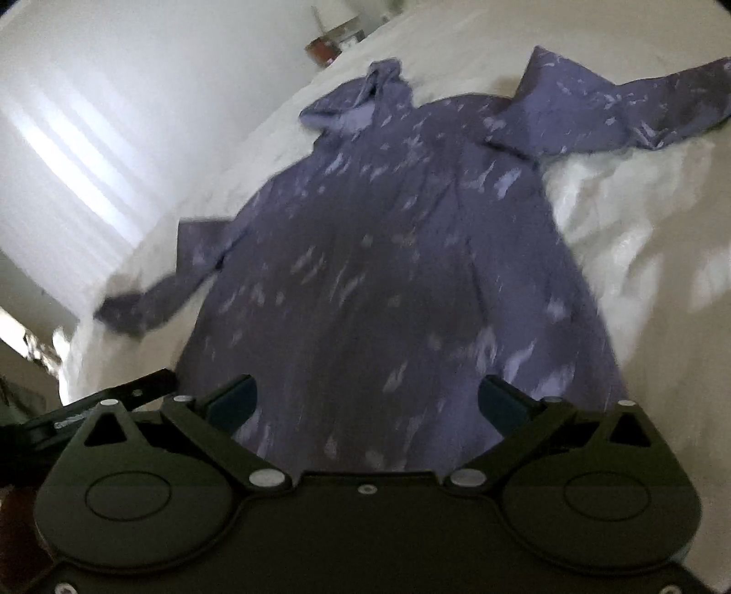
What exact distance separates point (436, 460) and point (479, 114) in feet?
1.294

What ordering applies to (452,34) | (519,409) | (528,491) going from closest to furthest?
1. (528,491)
2. (519,409)
3. (452,34)

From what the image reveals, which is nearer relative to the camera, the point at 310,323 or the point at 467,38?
the point at 310,323

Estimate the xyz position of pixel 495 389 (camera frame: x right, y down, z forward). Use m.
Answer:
(0.043, 0.028, 0.112)

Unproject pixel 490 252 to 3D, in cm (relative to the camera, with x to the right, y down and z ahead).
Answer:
(9.3, -4.4, 25.3)

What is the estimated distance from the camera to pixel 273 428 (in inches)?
10.46

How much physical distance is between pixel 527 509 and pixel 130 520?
0.068m

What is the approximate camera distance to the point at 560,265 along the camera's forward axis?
0.213 meters

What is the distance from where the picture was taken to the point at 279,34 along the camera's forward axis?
1248 mm

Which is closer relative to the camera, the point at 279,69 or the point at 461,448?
the point at 461,448

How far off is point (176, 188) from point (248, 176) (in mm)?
941

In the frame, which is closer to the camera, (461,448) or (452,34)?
(461,448)

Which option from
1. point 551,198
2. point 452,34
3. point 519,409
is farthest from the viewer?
point 452,34

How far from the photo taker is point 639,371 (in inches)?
5.95

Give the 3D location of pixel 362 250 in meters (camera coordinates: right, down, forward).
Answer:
(-0.009, -0.058, 0.336)

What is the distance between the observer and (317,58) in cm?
134.4

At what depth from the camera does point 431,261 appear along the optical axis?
0.916 feet

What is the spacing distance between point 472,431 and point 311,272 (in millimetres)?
244

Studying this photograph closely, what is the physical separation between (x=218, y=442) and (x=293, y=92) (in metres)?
1.844

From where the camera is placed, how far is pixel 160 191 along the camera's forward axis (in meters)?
1.262

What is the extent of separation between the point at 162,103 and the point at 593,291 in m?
1.655

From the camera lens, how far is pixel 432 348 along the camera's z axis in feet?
0.767

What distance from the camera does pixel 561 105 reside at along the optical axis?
0.256m
